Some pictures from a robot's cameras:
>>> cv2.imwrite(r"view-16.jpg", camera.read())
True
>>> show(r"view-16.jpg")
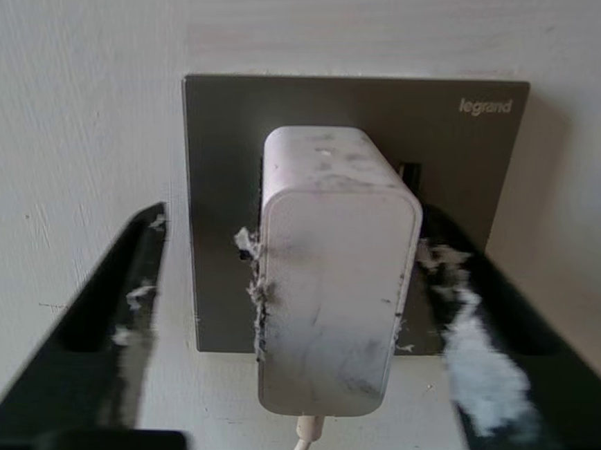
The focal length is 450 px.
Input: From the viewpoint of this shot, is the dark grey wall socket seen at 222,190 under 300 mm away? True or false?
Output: True.
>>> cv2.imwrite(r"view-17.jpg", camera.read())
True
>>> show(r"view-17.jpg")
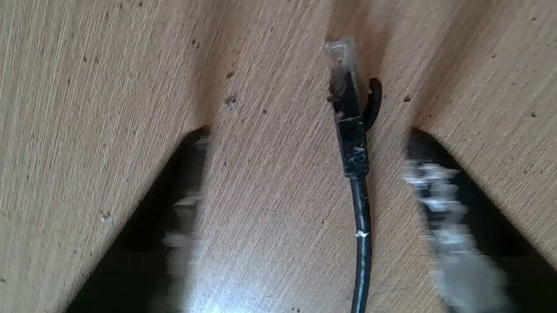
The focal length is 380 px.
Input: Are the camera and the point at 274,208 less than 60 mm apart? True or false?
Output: False.
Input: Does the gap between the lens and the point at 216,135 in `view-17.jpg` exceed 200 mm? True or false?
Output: False.
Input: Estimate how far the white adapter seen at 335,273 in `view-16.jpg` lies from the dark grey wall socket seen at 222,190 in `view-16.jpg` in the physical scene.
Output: About 51 mm.
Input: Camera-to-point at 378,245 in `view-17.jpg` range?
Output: About 144 mm.
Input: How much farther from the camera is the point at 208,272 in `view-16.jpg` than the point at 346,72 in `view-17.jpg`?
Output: 25 mm.
